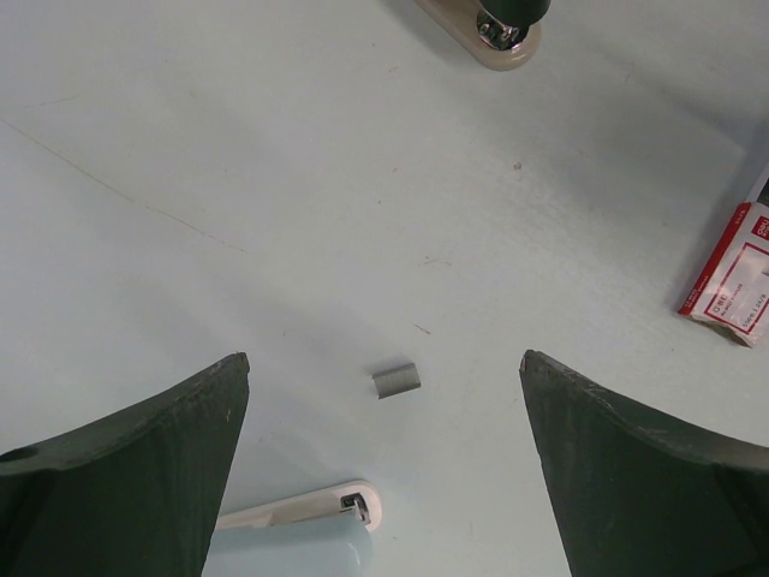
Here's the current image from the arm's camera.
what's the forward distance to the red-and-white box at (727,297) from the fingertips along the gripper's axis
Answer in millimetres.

72 mm

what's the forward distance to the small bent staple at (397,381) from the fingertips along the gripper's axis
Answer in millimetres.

51 mm

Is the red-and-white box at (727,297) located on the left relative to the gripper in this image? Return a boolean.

false

